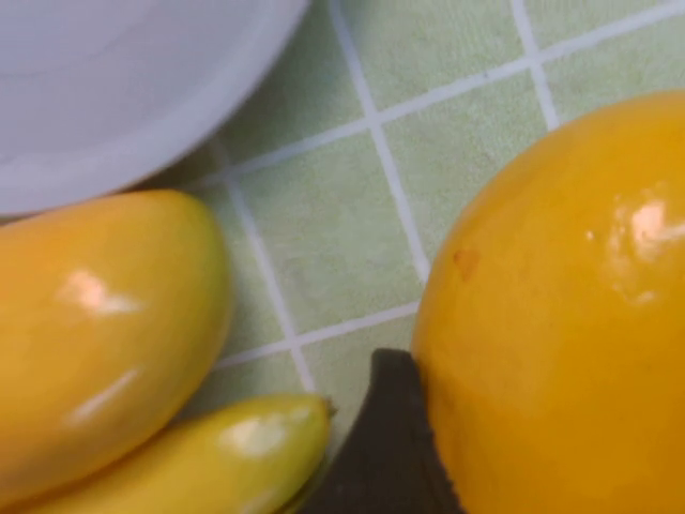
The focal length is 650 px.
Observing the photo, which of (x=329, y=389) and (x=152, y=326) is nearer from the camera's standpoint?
(x=152, y=326)

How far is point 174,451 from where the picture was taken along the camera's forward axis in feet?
0.51

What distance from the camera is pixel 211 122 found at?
14.9 cm

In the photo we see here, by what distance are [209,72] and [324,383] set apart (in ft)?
0.28

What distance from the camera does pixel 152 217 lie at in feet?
0.47

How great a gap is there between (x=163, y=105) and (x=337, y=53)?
0.04 metres

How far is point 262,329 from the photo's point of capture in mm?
178

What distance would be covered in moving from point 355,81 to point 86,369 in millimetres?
92

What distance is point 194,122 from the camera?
151 millimetres

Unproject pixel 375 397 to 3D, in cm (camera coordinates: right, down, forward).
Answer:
(0.5, 1.8, 9.2)

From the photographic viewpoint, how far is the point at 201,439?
157 millimetres

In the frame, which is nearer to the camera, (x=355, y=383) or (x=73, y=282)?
(x=73, y=282)

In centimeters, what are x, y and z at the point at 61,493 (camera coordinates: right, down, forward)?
(-6.5, 5.2, 15.3)

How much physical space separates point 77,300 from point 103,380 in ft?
0.06

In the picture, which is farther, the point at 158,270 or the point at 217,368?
the point at 217,368

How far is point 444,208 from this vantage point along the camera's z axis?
0.540 ft

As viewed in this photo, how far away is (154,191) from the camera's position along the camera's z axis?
0.513ft

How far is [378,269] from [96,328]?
0.07 m

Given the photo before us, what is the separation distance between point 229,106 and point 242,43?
0.01 meters

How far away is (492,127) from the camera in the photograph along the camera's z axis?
0.523ft

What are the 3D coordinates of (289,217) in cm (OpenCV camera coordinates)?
(-1.3, -1.4, 17.1)
